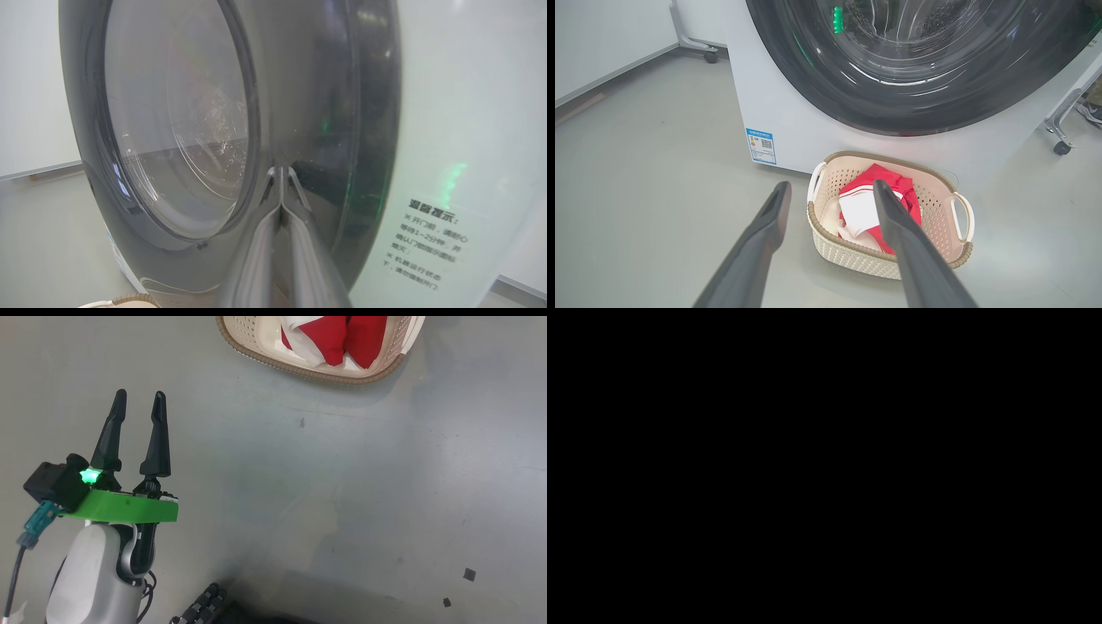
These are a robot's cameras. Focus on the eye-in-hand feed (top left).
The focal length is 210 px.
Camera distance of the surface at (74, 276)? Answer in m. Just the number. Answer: 0.583
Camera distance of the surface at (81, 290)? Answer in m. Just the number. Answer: 0.544
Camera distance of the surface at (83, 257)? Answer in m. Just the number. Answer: 0.651
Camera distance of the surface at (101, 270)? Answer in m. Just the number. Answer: 0.617
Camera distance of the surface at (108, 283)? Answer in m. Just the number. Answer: 0.577
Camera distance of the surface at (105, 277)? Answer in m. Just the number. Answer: 0.597
